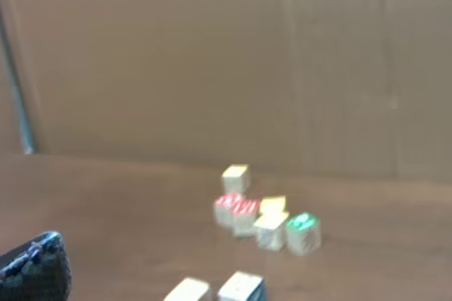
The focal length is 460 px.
### If arms enter from the left and right edges of the photo and the nearer arm always does the grasp, should the left arm take the cube at pixel (301, 228)?
no

### If this photo were cropped to just its left half, would most of the cube at pixel (301, 228) survive the crop?
no

### With pixel rows counted downward from the top edge, which has the smaller row number, the block at pixel (242, 294) or the cube at pixel (301, 228)?
the cube

